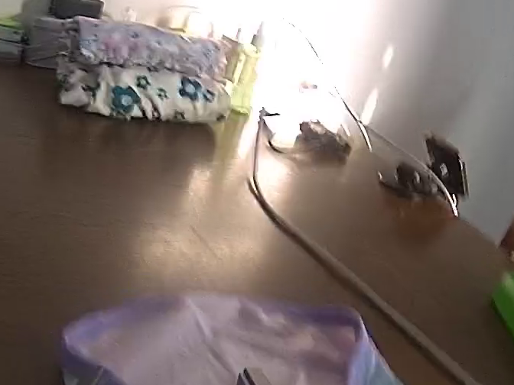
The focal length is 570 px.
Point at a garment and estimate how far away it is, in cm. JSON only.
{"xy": [119, 92], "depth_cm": 54.6}
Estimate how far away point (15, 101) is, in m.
0.54
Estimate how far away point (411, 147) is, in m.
1.04
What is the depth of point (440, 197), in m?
0.63
